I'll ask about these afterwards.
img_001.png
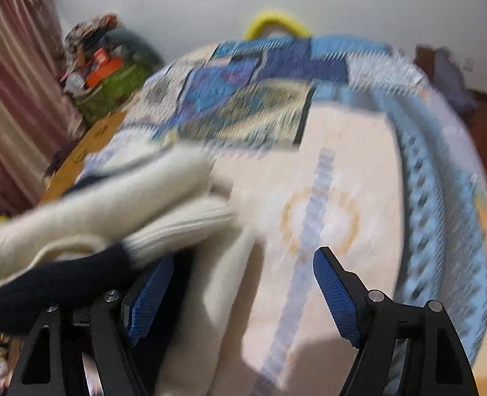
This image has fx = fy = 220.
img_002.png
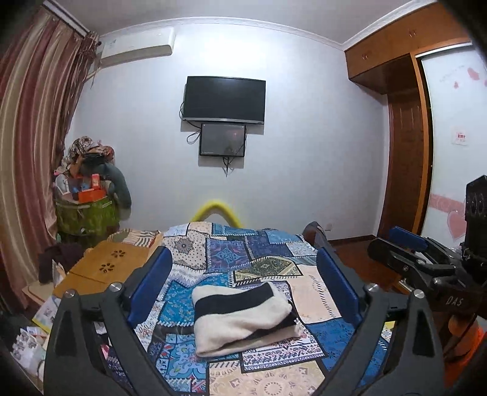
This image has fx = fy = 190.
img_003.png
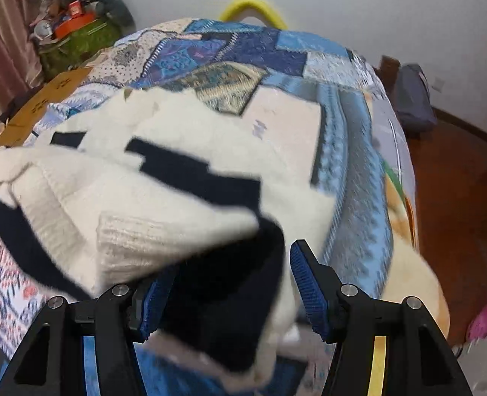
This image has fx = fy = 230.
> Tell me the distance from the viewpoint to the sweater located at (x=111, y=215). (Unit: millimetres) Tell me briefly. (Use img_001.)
101mm.
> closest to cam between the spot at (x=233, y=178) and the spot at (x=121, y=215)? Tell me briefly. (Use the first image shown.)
The spot at (x=121, y=215) is nearer.
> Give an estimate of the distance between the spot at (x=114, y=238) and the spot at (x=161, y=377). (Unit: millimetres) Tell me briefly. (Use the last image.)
Straight line: 121mm.
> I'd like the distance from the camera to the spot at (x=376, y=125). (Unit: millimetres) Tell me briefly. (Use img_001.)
182mm from the camera.
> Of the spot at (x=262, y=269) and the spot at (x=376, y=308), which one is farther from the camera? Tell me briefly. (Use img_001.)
That would be the spot at (x=262, y=269).
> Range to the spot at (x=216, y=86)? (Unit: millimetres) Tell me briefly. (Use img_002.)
The camera is 1462mm from the spot at (x=216, y=86).
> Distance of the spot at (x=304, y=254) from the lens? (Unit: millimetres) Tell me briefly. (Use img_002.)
848mm or so.
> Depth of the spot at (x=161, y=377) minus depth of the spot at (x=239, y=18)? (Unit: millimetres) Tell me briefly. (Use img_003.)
Close to -953mm.
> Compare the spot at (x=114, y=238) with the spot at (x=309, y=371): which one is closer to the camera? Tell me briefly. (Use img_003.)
That would be the spot at (x=114, y=238).
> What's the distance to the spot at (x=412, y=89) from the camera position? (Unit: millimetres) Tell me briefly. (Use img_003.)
It's 911mm away.
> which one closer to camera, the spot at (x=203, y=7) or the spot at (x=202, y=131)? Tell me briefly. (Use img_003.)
Closer: the spot at (x=202, y=131)
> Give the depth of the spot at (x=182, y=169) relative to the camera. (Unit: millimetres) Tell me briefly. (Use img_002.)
That's 1626mm.
